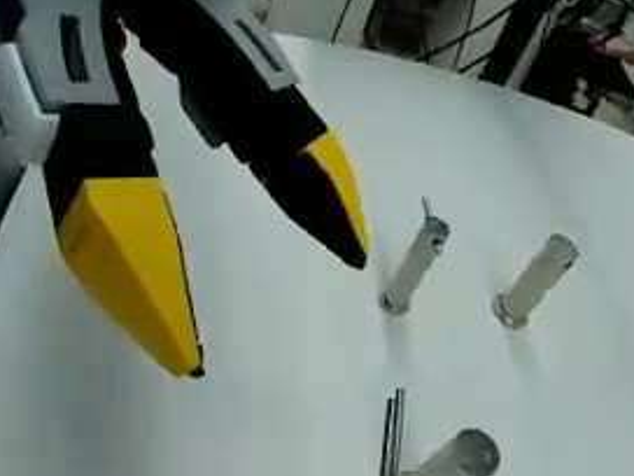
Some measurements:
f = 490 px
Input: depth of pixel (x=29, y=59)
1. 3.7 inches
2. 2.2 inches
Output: 1
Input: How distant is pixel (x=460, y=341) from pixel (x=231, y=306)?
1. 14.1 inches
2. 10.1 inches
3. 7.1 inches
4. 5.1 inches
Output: 4
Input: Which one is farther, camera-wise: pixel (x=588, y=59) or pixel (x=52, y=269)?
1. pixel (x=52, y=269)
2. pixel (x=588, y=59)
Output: 2
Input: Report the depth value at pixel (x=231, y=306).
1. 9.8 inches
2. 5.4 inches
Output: 1
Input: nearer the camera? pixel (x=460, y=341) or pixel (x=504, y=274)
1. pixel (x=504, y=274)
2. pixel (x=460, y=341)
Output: 2
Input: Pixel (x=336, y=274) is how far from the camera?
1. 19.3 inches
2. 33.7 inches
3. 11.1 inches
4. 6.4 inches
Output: 3
